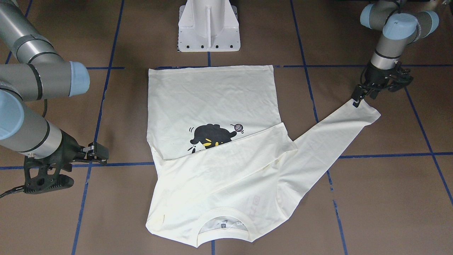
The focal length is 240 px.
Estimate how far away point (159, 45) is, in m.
1.031
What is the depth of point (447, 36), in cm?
113.2
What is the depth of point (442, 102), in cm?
97.6
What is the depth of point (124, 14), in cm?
109.9
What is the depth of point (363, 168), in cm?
84.6
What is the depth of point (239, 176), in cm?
81.0
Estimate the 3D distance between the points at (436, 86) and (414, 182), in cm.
46.0
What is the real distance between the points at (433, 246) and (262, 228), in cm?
53.3
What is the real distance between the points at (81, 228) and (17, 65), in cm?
49.5
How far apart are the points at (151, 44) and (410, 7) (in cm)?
125.5
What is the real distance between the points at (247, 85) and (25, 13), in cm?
102.0
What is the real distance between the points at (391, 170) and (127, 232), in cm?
89.3
